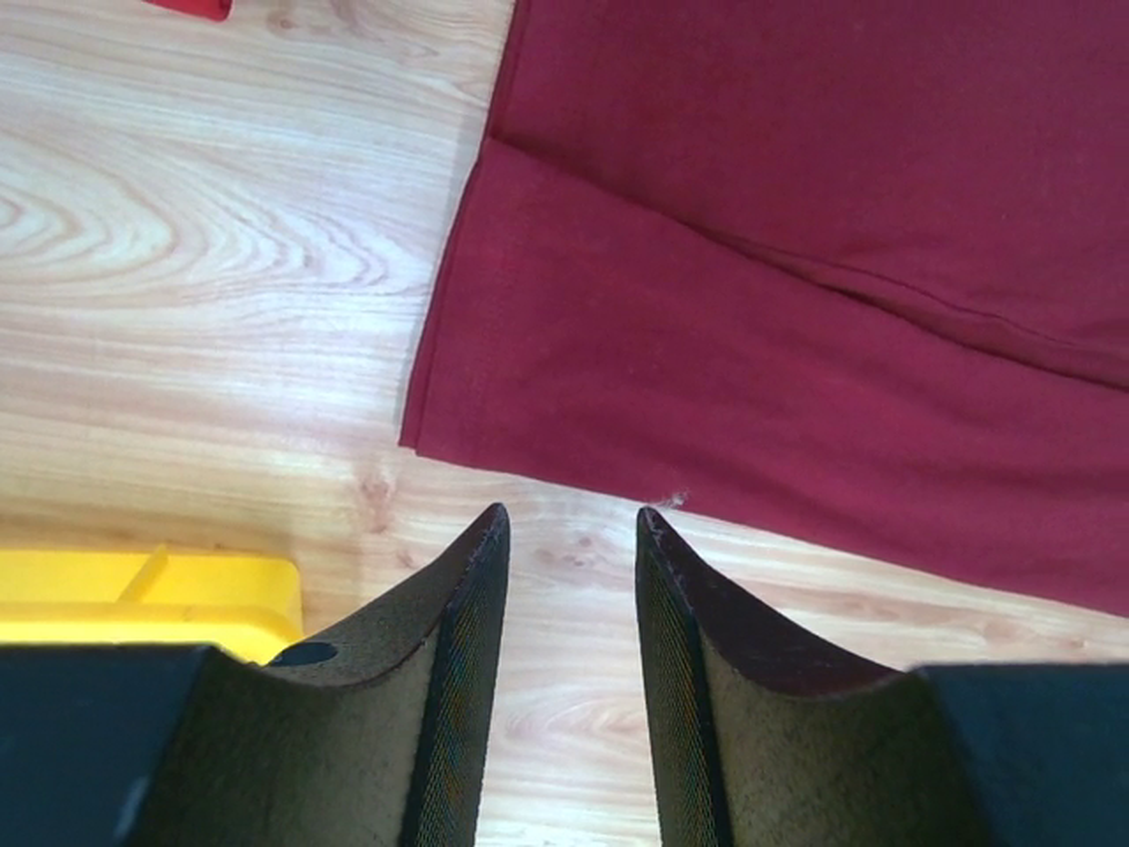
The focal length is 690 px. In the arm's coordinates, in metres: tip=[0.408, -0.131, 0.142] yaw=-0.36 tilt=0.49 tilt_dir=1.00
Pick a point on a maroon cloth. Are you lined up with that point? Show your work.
Maroon cloth: pixel (785, 263)
Where the gripper would land: (537, 358)
Gap right in the image ≈ 0.094 m
Gap up in the image ≈ 0.037 m
Image right, in the arm's axes = (cos(yaw), sin(yaw)) = (cos(-0.36), sin(-0.36)) = (0.936, -0.352)
Image up, in the arm's axes = (-sin(yaw), cos(yaw)) = (0.352, 0.936)
Move = gap right * image right + gap up * image up = 0.094 * (0.936, -0.352) + 0.037 * (0.352, 0.936) = (0.101, 0.002) m
Target = tip + move = (0.408, -0.131) + (0.101, 0.002) = (0.509, -0.129) m
Distance to move = sqrt(0.101^2 + 0.002^2) = 0.101 m
Lined up (within 0.02 m)? 0.101 >= 0.02, so no
